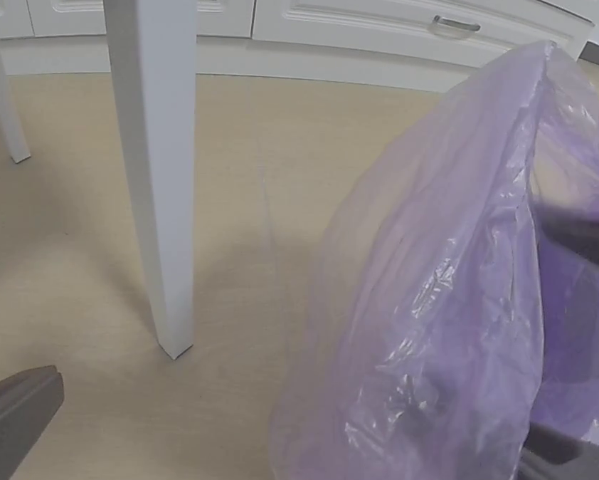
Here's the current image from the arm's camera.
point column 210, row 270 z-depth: 16.0 inches.
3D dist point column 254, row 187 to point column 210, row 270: 5.7 inches.
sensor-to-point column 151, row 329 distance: 13.7 inches.
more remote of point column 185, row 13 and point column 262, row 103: Point column 262, row 103.
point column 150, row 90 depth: 4.6 inches.
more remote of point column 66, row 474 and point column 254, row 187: Point column 254, row 187.
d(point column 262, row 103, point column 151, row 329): 17.4 inches.
